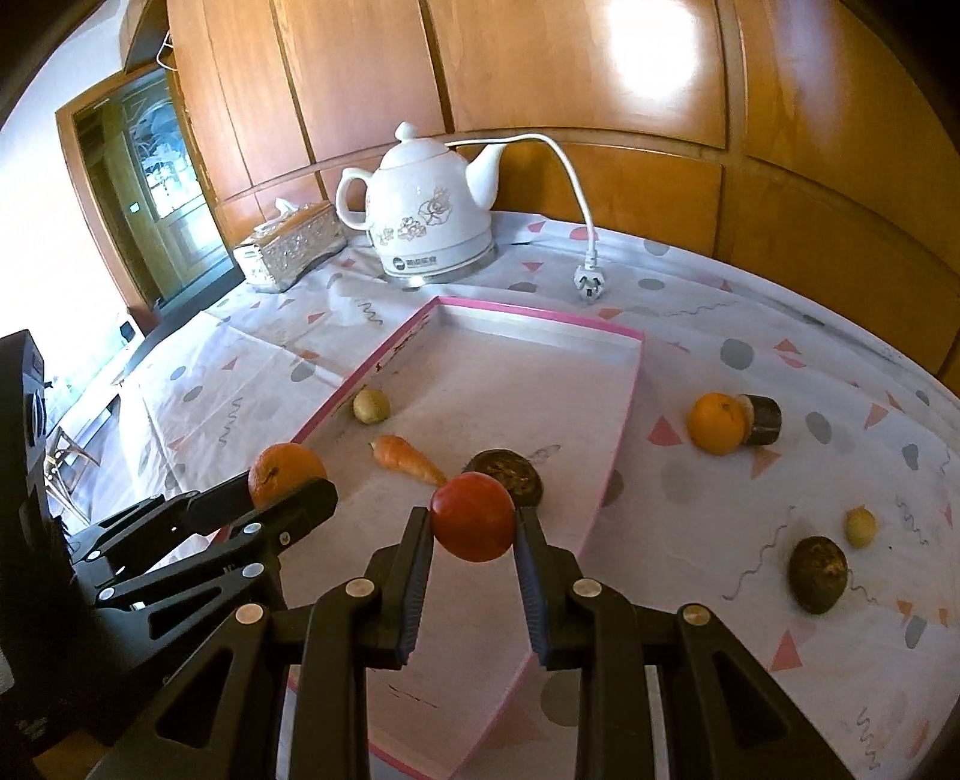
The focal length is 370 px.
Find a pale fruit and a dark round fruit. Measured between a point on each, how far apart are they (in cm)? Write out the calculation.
Pale fruit: pixel (371, 404), depth: about 25.1 cm
Dark round fruit: pixel (511, 470), depth: about 19.4 cm
Difference in the image plane: about 9.8 cm
Depth difference = 25.1 - 19.4 = 5.7 cm
Straight-line distance = sqrt(difference in the image plane^2 + depth difference^2) = sqrt(9.8^2 + 5.7^2) = 11.3 cm
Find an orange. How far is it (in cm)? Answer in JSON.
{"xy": [281, 467], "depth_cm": 14.5}
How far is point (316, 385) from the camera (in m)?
0.32
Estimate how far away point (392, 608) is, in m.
0.07
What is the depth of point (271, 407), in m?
0.31
